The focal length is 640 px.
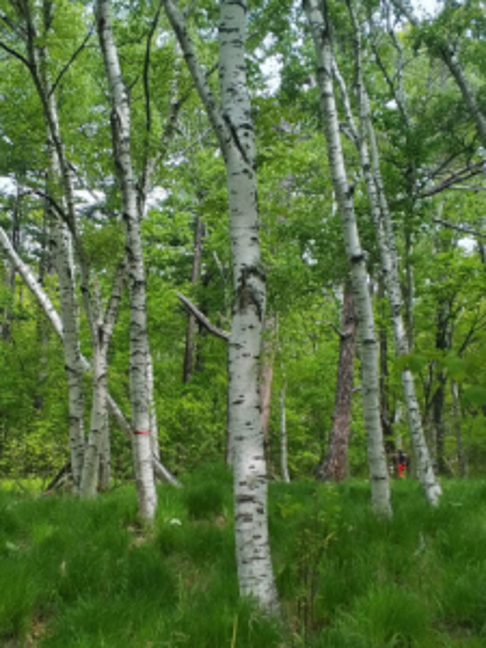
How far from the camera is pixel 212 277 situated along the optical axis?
1711cm

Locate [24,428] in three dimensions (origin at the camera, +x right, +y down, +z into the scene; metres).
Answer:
(-6.01, 2.90, 17.01)

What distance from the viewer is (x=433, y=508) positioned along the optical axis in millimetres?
6339

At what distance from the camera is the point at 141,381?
6.43 m

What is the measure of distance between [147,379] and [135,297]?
3.23 feet

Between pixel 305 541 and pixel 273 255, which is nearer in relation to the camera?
pixel 305 541

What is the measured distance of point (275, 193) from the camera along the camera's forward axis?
629 inches

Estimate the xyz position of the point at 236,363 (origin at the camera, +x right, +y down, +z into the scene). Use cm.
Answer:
(-5, 27, 404)

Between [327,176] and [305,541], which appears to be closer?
[305,541]

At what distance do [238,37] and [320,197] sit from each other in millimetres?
9419

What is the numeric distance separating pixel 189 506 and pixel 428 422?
42.2 ft

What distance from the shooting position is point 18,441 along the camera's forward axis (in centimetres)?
1356

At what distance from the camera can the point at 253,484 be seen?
12.8 ft

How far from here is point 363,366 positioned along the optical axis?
658cm

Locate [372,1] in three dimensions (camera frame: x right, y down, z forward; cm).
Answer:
(173, -434, 980)

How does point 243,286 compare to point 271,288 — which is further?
point 271,288

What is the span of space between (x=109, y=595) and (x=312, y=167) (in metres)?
11.2

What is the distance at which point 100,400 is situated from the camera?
756cm

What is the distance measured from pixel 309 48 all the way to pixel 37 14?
3913 mm

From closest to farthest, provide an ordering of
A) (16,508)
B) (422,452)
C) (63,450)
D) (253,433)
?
(253,433), (16,508), (422,452), (63,450)

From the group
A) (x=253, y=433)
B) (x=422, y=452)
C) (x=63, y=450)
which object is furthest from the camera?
(x=63, y=450)

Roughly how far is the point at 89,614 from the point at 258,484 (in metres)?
1.26

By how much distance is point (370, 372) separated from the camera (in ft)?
21.8
